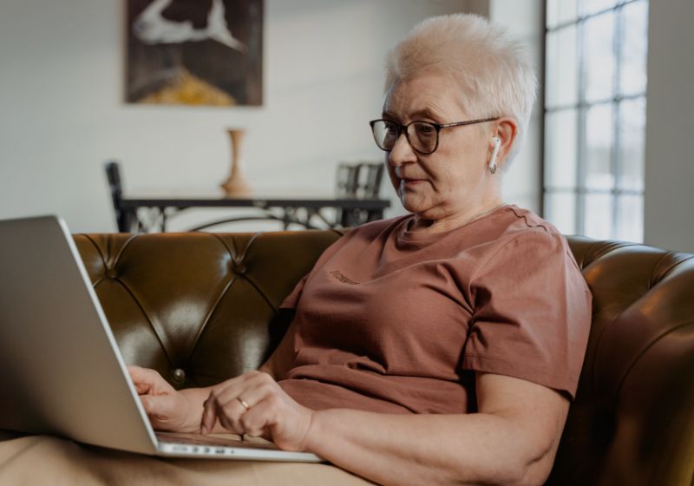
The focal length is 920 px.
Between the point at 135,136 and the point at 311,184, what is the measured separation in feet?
4.42

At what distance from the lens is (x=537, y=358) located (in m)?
1.17

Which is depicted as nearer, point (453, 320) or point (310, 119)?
point (453, 320)

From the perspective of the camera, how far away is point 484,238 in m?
1.39

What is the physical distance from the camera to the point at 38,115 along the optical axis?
667 centimetres

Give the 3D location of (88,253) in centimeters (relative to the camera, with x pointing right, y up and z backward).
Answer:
(-49, -2, -175)

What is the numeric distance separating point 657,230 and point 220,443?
3277 millimetres

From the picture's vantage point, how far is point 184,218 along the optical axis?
682cm

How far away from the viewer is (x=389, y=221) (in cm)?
165

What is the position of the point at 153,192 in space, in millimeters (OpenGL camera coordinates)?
(-970, 254, -4598)

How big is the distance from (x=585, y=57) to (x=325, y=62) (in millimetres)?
2151

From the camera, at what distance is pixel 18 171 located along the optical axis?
666cm

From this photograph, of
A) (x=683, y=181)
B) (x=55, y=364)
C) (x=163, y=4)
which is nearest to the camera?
(x=55, y=364)

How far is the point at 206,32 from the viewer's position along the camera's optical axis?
686 centimetres

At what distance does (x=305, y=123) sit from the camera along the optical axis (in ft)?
22.7

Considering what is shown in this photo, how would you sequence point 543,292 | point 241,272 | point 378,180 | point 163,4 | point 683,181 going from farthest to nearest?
1. point 163,4
2. point 378,180
3. point 683,181
4. point 241,272
5. point 543,292

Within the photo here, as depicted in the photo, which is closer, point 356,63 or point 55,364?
point 55,364

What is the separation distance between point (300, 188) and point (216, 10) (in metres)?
2.00

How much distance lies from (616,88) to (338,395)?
407 centimetres

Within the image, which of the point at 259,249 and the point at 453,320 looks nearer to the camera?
the point at 453,320

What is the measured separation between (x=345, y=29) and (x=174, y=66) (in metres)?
1.31

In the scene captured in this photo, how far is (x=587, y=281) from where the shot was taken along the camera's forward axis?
142 cm

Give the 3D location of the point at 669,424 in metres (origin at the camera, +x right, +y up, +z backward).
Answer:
(0.37, -0.21, -1.04)
